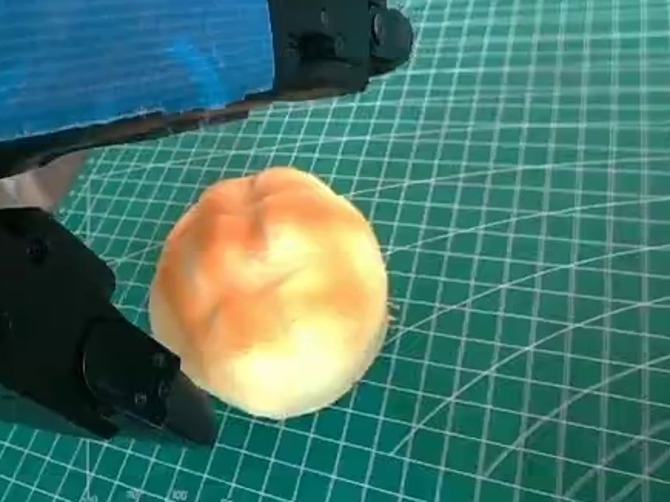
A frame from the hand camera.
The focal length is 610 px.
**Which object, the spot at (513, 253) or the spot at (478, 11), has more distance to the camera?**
the spot at (478, 11)

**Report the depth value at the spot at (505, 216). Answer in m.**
0.217 meters

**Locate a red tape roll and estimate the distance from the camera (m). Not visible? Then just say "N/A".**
N/A

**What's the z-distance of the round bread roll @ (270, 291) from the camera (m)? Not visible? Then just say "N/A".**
0.162 meters

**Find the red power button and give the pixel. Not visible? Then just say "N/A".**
N/A

